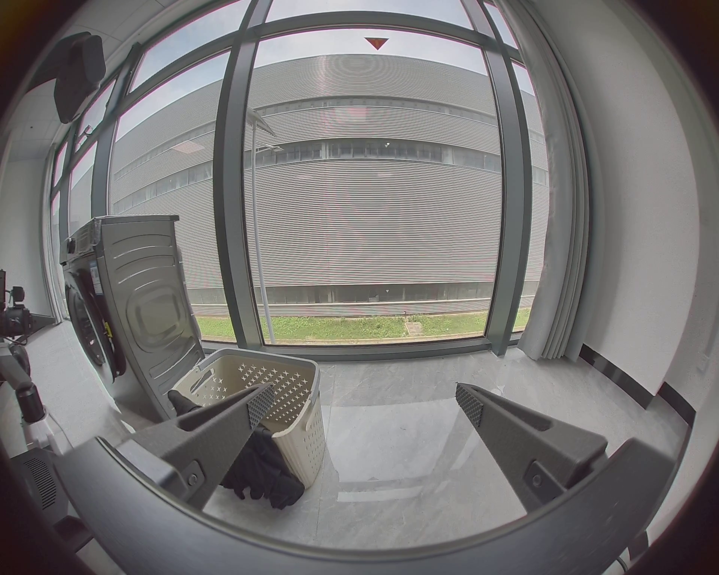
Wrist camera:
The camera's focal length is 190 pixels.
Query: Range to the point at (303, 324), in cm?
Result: 109 centimetres.
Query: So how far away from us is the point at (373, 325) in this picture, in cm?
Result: 110 centimetres.
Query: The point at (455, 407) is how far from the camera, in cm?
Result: 71 centimetres.
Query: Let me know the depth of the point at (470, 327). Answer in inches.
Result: 45 inches.
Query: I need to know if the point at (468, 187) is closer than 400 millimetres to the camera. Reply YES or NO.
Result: NO.
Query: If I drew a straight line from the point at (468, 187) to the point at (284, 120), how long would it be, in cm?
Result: 102 centimetres.
